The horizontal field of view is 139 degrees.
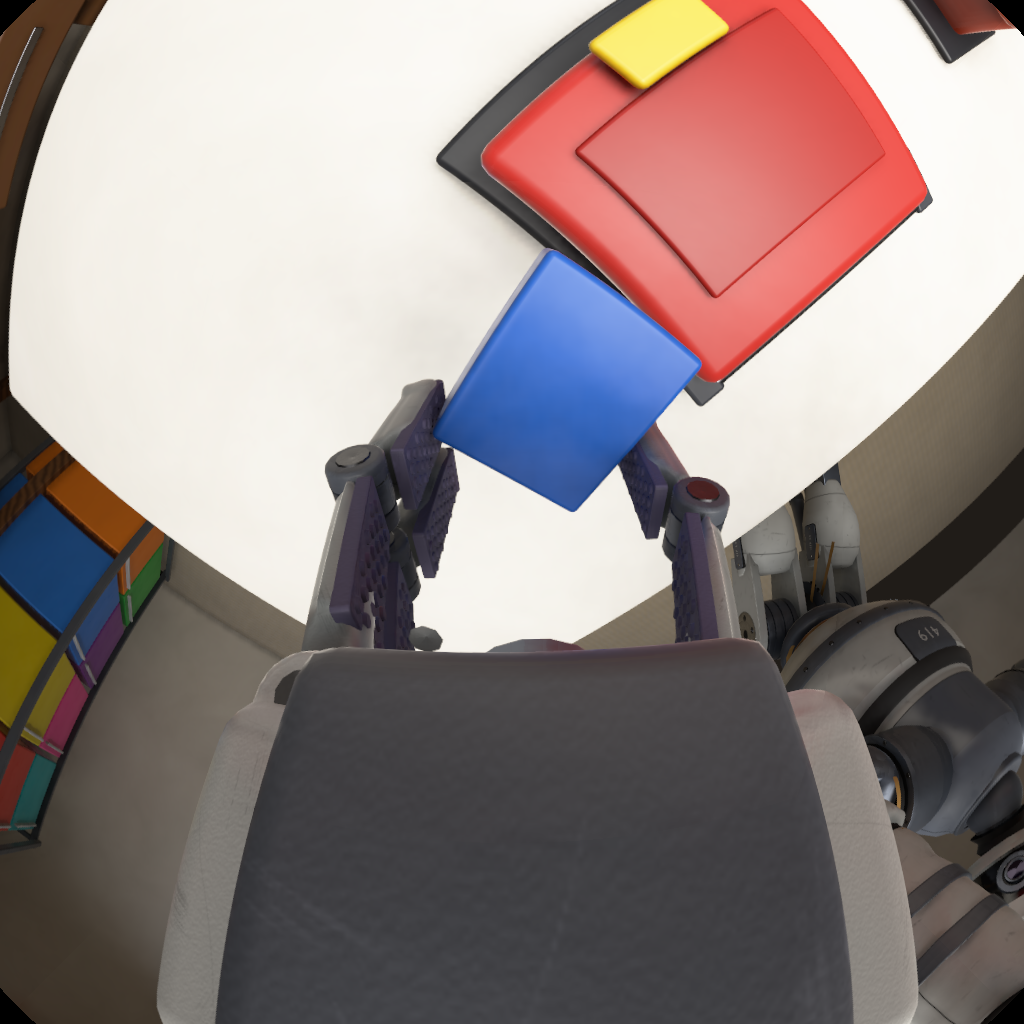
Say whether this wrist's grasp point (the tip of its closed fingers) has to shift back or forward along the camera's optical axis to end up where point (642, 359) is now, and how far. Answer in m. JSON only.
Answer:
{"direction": "back", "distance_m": 0.033}

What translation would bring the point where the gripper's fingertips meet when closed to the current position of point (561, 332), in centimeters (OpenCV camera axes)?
(0.5, -2.7, -3.6)

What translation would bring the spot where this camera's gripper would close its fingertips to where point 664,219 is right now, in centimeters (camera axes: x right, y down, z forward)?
(5.6, -10.4, 0.6)

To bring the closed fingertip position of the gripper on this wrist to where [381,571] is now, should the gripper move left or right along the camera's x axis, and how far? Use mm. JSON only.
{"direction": "left", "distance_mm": 33}

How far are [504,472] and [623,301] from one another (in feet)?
0.188

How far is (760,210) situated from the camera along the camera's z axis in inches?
5.01

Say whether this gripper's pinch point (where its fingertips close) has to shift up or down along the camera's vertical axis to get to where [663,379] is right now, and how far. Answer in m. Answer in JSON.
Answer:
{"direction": "up", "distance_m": 0.018}

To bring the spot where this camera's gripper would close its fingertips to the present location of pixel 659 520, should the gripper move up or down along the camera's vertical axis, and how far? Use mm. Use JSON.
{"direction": "down", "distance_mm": 19}

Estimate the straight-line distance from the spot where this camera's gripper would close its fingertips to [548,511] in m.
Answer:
0.203

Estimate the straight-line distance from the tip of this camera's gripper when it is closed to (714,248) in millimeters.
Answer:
126

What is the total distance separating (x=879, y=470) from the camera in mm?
1100

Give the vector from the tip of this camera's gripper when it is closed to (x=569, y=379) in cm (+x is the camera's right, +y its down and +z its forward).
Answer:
(0.8, -1.7, -2.9)

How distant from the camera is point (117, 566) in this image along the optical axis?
2.929 feet

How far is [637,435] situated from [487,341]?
48 millimetres

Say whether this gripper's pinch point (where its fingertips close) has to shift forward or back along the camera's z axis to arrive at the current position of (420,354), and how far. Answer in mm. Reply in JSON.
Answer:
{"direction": "forward", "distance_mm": 125}

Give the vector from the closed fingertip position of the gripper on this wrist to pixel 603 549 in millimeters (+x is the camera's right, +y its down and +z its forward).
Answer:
(72, 49, 225)

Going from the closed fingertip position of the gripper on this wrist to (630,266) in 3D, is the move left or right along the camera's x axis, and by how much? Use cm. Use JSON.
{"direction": "right", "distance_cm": 4.4}

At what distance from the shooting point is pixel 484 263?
220mm

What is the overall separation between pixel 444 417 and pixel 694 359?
0.068 meters

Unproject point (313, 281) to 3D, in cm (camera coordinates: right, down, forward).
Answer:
(-12.8, -14.9, 22.3)
